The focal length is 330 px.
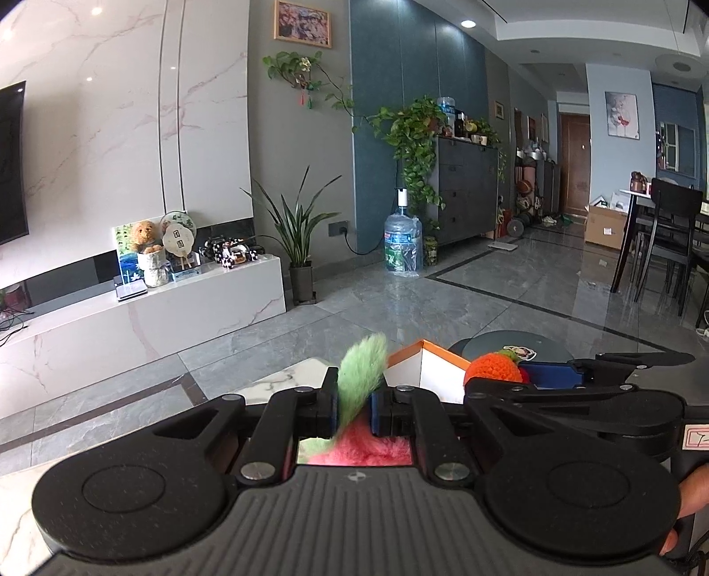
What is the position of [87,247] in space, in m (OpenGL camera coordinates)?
(-1.257, 0.231, -1.159)

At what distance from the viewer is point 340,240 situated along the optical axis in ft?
7.461

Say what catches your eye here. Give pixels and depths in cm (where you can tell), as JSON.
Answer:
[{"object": "pink fluffy plush", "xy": [368, 450], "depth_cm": 11.0}, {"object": "fruit", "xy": [492, 370], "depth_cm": 19.8}, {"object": "white marble table", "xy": [284, 381]}]

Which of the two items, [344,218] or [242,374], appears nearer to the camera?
[242,374]

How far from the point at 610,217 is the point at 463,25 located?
270.4 cm

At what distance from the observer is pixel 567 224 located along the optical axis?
4.477m

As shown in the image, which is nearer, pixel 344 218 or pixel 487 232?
pixel 344 218

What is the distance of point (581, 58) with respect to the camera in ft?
8.213

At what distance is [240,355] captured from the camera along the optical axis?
1366 millimetres

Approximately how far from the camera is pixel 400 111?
2.276 m

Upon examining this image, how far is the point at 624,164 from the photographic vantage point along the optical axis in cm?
276.4

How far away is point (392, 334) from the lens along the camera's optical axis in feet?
4.963

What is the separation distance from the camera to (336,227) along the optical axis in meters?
2.222

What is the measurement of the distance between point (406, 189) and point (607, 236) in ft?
8.868

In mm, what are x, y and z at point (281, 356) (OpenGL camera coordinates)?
(-318, -255, -1369)

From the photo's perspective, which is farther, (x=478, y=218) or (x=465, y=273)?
(x=478, y=218)

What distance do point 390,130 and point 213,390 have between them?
2018 mm

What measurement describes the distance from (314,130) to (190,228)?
0.989 meters
